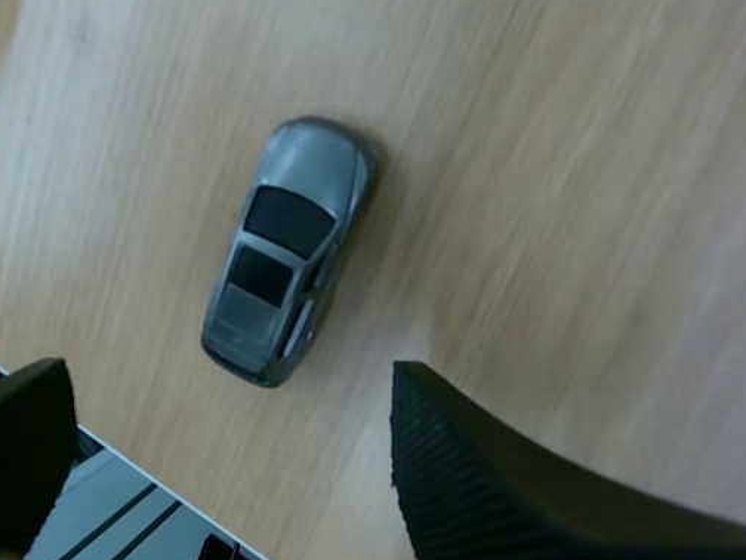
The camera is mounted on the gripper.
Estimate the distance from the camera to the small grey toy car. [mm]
132 mm.
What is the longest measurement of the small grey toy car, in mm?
66 mm.
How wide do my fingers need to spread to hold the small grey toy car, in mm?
25 mm.
